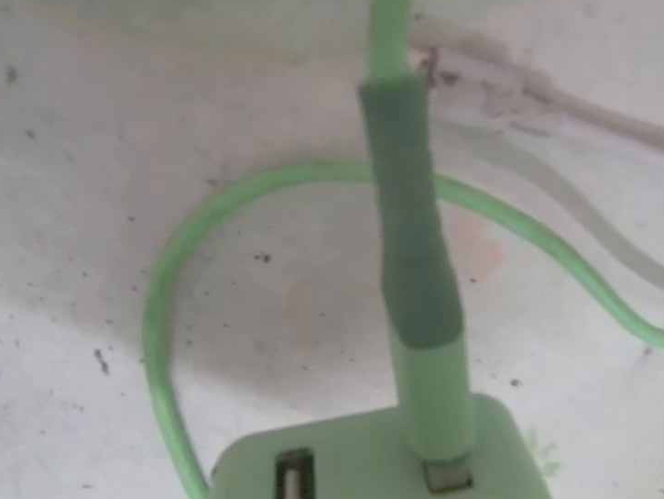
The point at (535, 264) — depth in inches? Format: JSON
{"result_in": 5.0}

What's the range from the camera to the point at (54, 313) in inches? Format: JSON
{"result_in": 4.4}

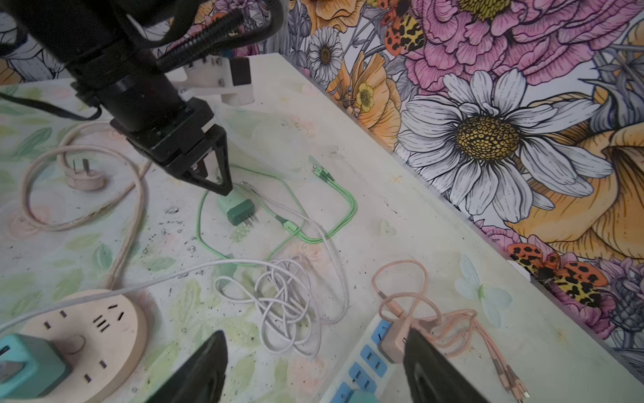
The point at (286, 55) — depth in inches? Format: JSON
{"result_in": 29.0}

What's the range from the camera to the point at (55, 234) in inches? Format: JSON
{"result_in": 11.4}

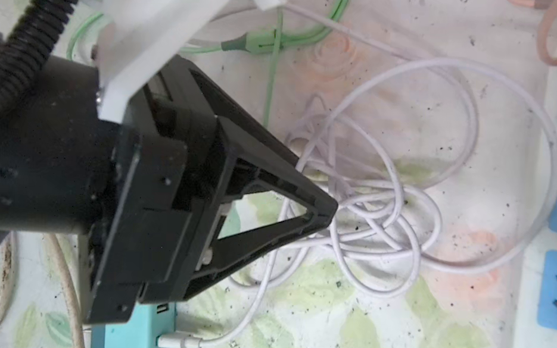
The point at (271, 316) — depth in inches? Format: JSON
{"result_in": 10.1}

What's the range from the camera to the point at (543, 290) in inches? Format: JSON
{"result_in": 6.7}

